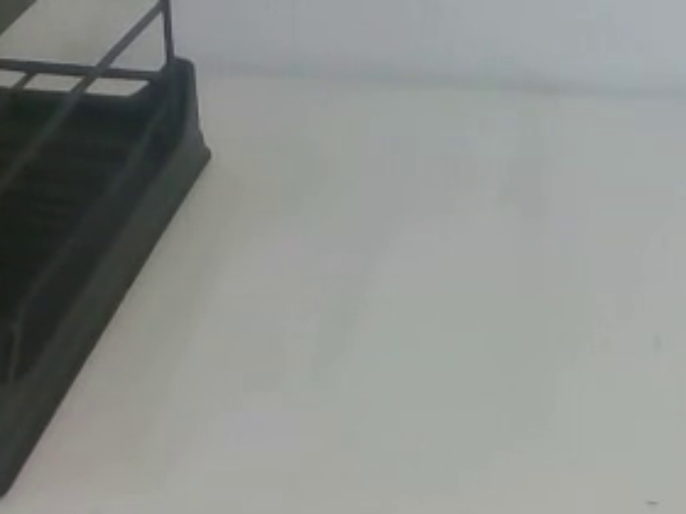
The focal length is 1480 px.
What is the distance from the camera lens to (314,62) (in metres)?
0.790

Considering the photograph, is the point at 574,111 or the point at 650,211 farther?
the point at 574,111

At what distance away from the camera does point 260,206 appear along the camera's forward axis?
2.103ft

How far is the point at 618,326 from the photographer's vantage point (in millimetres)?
543

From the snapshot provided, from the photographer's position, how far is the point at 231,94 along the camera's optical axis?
0.770 metres

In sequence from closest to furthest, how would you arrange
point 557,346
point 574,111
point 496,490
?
point 496,490, point 557,346, point 574,111

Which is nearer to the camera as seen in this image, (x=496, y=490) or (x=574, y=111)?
(x=496, y=490)

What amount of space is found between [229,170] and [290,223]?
0.217 ft

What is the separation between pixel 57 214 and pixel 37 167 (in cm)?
4.3

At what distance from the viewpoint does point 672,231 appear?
24.48 inches

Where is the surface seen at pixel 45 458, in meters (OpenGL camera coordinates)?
(-0.093, -0.063, -0.460)

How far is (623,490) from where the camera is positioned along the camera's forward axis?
44.5cm

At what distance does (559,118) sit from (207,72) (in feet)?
0.623

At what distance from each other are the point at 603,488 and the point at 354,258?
0.595 ft

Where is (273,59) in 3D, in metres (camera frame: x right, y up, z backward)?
(-0.037, 0.103, -0.793)

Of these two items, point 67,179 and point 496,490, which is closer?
point 496,490

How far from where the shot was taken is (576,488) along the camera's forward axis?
446mm

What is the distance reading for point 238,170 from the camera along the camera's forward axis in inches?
26.72

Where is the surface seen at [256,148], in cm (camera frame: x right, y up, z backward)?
(-4.1, 5.1, -70.5)

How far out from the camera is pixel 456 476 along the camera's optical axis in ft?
1.481

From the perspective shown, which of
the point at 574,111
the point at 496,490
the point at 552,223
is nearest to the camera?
the point at 496,490

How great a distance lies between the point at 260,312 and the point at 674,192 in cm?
21.5

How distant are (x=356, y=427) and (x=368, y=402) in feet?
0.055
